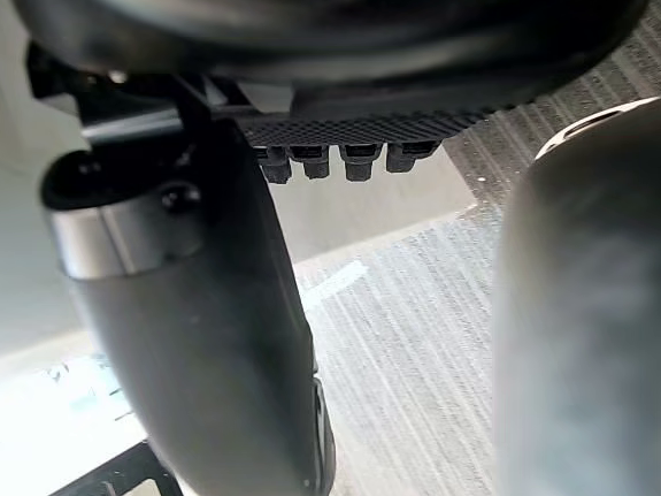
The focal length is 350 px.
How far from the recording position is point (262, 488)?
67 mm

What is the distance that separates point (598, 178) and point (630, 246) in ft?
0.119

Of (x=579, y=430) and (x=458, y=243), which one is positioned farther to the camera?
(x=458, y=243)

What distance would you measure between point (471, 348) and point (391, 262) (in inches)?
8.93

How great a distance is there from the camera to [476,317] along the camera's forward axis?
653 mm

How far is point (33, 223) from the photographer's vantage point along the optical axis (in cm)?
17.4

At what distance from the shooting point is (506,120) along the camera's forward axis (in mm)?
562

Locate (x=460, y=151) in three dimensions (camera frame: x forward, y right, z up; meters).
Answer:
(0.612, 0.231, 0.171)

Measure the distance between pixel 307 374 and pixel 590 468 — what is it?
0.118 meters

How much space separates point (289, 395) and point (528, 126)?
2.032ft

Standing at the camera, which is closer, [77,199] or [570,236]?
[77,199]

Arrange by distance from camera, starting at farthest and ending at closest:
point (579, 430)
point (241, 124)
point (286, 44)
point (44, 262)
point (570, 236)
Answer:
point (44, 262)
point (579, 430)
point (570, 236)
point (241, 124)
point (286, 44)

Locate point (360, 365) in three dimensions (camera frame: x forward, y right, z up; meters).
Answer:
(0.851, 0.075, -0.288)

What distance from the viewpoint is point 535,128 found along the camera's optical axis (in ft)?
1.770

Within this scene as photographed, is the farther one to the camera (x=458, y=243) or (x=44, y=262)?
(x=458, y=243)

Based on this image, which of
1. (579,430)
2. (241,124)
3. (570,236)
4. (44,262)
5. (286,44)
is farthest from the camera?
(44,262)

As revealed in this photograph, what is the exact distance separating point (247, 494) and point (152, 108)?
70 mm

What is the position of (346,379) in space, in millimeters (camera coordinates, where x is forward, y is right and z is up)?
(888, 43, -335)

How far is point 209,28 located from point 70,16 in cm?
1.8

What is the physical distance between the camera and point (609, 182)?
122mm

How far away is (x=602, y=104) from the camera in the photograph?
48.4cm

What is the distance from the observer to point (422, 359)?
741mm

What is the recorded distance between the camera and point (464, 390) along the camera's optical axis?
69.4 cm
